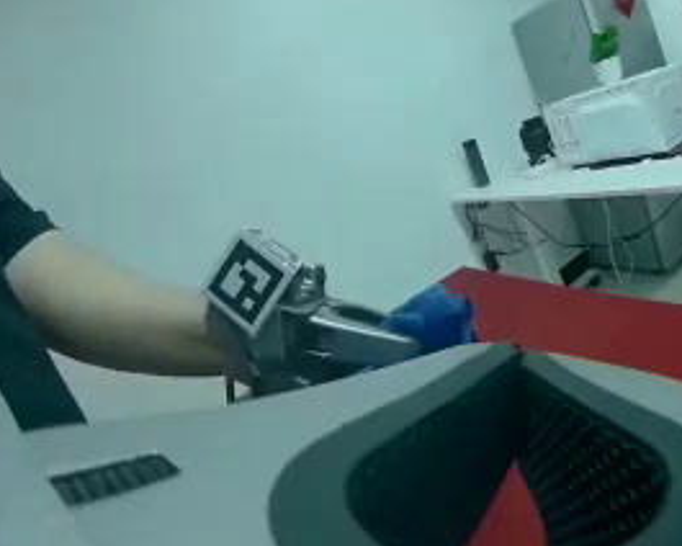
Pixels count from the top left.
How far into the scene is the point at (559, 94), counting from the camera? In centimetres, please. I'd say 155.1 cm.
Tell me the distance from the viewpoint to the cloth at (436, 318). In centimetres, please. About 33.3 cm.
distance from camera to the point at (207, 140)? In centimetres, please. 149.3 cm or so.
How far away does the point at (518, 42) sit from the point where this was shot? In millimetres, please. It's roughly 1641 mm from the lens.
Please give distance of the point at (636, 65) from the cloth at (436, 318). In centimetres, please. Close to 177.7 cm.
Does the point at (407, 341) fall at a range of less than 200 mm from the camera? No.
